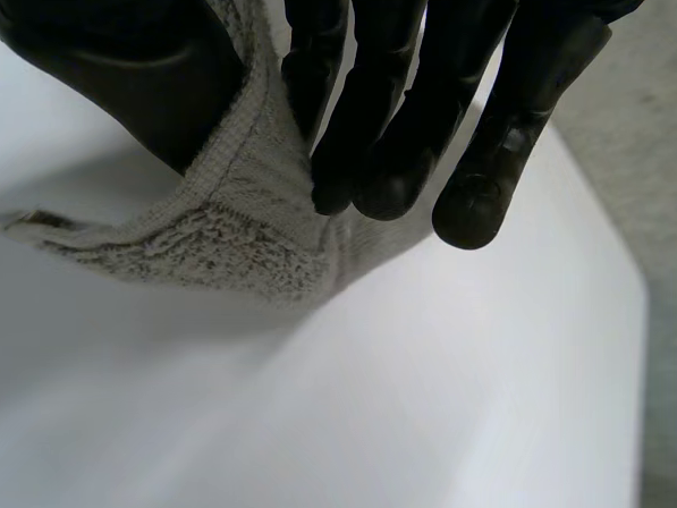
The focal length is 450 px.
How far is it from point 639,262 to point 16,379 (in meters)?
0.744

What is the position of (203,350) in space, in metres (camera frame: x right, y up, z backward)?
(-0.052, -0.037, -0.171)

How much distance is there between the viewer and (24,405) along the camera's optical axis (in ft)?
0.432

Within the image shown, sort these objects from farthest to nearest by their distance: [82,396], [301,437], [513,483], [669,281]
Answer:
[669,281] > [513,483] > [301,437] > [82,396]

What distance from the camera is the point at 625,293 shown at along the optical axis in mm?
573

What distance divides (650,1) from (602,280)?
327 mm

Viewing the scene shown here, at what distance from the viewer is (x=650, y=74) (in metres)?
0.551

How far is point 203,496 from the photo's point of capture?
0.501 ft

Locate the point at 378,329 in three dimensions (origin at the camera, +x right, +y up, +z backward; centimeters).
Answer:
(2.1, -4.0, -23.9)

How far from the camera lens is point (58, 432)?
0.442ft

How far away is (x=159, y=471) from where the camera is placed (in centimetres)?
14.7

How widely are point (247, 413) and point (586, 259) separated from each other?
0.474m

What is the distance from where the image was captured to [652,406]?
73.5 cm

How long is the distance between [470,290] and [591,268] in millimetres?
284

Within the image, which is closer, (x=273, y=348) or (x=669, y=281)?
(x=273, y=348)

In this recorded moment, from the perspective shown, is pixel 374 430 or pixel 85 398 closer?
pixel 85 398

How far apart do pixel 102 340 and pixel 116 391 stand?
0.059ft

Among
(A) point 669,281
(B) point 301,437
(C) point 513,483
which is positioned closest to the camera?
(B) point 301,437

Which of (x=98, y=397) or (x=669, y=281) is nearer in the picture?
(x=98, y=397)

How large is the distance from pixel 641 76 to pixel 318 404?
0.598m

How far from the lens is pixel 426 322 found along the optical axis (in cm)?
26.9

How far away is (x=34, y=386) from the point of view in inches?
5.31

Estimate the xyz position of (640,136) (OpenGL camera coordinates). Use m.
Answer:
(0.391, 0.152, -0.584)
